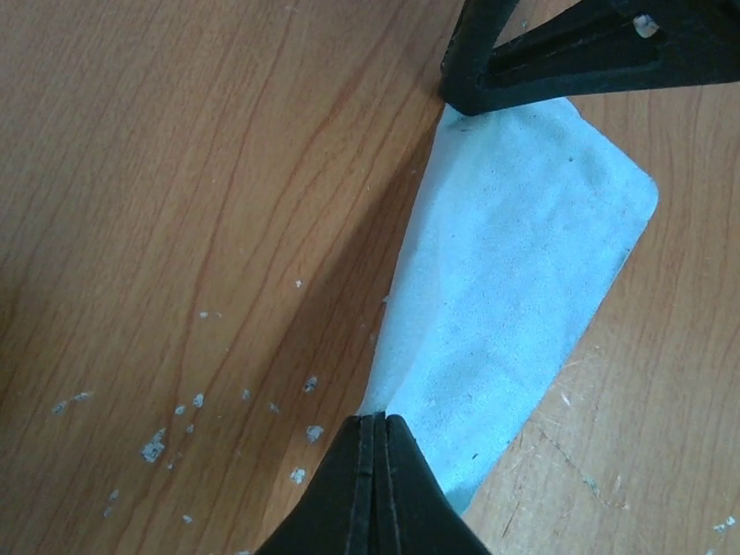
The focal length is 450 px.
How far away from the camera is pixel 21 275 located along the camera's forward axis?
12.7 centimetres

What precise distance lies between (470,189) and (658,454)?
0.339 feet

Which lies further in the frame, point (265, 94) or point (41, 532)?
point (265, 94)

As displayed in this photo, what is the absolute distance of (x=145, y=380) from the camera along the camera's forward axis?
0.413ft

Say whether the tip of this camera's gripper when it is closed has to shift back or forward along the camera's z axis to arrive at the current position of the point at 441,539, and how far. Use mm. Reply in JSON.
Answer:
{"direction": "back", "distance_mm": 42}

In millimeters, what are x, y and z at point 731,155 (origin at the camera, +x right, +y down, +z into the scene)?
(136, -46, 167)

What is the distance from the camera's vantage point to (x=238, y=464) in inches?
4.93

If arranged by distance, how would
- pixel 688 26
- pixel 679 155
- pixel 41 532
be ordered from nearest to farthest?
pixel 688 26
pixel 41 532
pixel 679 155

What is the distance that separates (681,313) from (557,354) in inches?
1.92

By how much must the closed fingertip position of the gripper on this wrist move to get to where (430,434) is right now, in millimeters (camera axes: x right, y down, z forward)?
(17, 10, 35)

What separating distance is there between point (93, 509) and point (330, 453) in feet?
0.280

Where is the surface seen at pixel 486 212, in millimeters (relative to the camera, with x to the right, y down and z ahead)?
(38, -21, 145)

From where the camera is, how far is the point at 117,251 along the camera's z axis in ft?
0.431

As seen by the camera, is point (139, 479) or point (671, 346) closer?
point (139, 479)

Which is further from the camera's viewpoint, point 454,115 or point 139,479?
point 454,115

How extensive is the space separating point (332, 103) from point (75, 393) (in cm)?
11.6

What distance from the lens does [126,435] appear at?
123mm

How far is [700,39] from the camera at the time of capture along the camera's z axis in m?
0.093

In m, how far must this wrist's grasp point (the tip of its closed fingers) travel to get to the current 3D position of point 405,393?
0.037

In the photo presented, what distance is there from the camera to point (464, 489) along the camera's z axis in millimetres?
130

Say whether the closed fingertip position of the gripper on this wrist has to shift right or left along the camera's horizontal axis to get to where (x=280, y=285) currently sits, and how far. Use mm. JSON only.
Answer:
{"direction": "left", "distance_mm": 27}

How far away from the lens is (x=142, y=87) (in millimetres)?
141

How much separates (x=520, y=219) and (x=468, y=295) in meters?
0.031

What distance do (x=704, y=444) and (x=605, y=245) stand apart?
7.1 cm

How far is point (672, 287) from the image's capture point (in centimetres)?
15.3

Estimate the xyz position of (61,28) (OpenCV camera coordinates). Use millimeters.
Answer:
(-96, -79, 141)

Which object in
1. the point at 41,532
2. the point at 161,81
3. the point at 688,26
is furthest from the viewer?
the point at 161,81
